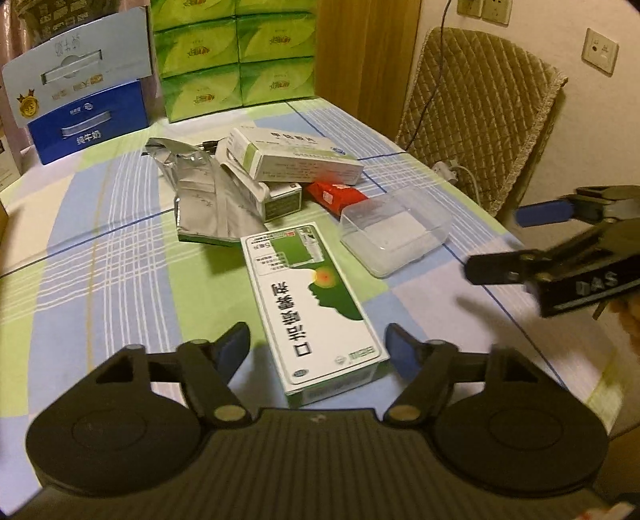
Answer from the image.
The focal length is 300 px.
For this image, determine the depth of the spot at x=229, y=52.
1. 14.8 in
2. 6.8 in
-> 1
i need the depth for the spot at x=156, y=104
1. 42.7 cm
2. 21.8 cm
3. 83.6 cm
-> 1
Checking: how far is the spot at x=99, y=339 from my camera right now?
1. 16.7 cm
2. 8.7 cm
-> 1
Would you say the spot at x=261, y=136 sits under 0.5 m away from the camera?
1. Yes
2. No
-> 1
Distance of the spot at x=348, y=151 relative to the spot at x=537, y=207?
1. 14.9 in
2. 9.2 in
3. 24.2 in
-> 2
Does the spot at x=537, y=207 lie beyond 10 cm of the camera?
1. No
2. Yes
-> 2
